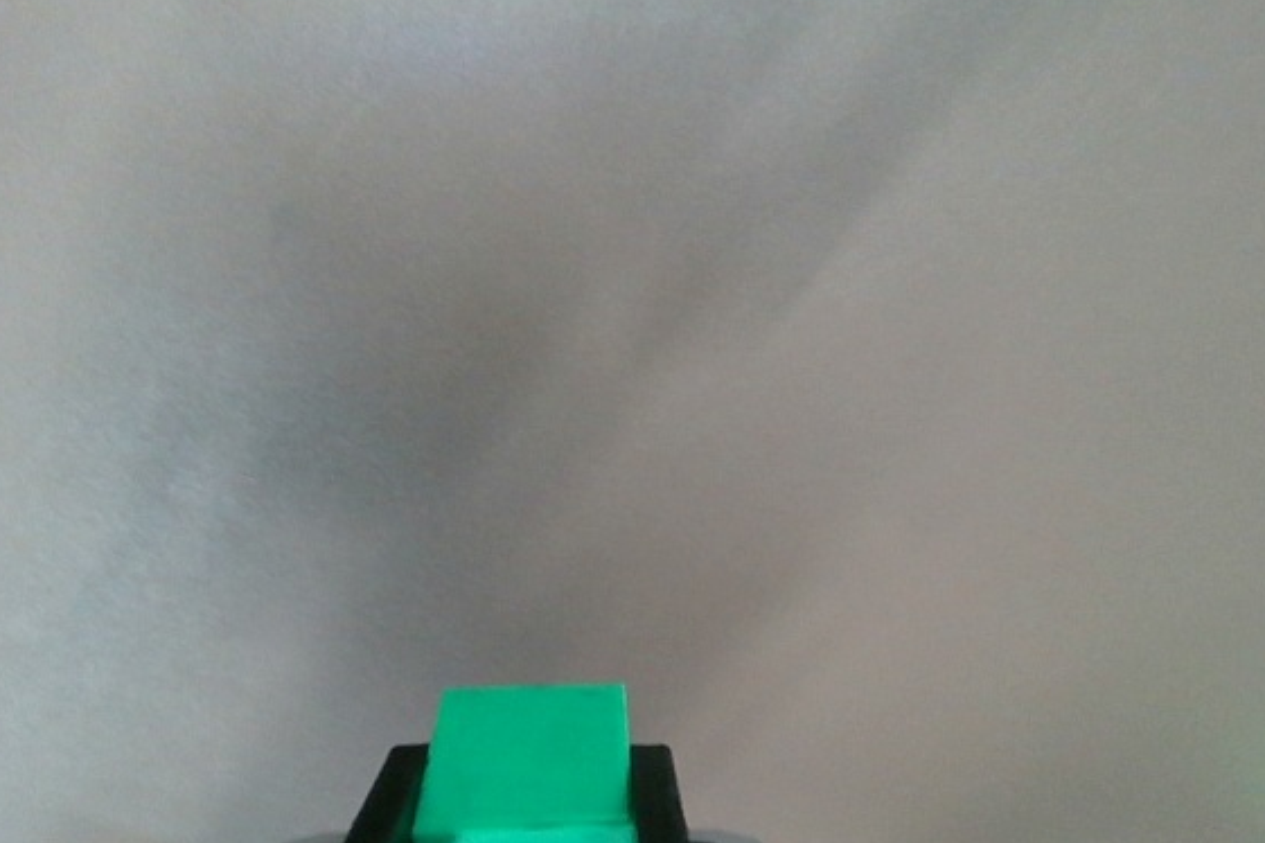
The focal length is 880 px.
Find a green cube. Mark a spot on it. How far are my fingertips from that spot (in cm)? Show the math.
Where the fingertips would meet: at (530, 790), depth: about 16.4 cm
Green cube: at (528, 830), depth: about 13.4 cm
Forward = object depth - fingertip depth = 13.4 - 16.4 = -3.0 cm
Right of the fingertips: about 0.2 cm
Down from the fingertips: about -0.5 cm
Total distance = sqrt(forward^2 + right^2 + down^2) = sqrt((-3.0)^2 + 0.2^2 + (-0.5)^2) = 3.0 cm
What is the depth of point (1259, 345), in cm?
27.1
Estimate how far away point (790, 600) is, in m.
0.303
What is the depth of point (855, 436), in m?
0.273
